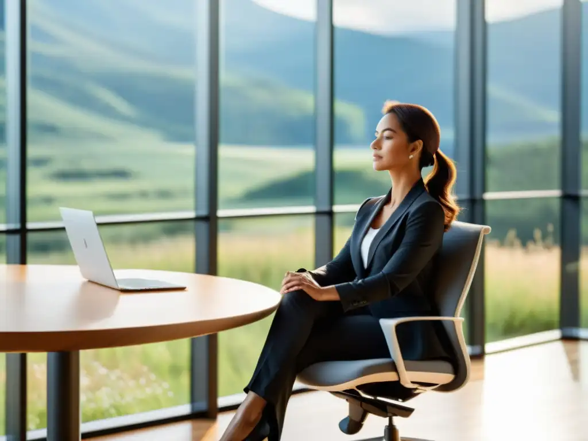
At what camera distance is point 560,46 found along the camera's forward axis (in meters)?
5.99

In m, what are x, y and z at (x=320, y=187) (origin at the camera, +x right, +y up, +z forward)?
(0.15, 0.19, 4.81)

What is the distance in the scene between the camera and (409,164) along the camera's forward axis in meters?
3.15

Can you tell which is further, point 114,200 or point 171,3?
point 171,3

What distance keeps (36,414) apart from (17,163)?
1235mm

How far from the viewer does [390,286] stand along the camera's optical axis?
2908 mm

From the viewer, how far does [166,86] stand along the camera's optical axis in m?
6.12

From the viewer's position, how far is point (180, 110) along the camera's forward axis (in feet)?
20.5

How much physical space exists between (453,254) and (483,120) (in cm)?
258

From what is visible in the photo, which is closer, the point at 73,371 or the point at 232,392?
the point at 73,371

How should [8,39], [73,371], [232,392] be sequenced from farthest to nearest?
[232,392] > [8,39] > [73,371]

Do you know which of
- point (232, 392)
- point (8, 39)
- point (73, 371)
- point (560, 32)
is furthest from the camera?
point (560, 32)

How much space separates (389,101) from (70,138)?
239 centimetres

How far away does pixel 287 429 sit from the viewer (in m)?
4.05

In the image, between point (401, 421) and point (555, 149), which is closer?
point (401, 421)

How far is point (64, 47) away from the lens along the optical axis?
521 cm

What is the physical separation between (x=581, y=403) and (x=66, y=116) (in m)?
3.39

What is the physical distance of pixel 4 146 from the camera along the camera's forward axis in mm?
3943

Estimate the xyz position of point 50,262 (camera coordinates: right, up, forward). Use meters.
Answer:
(-1.19, -0.21, 4.01)

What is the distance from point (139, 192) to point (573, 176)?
3.13 metres

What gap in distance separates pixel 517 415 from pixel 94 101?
3.20 metres

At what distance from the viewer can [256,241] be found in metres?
5.09

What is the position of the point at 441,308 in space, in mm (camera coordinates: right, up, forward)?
(551, -327, 3061)
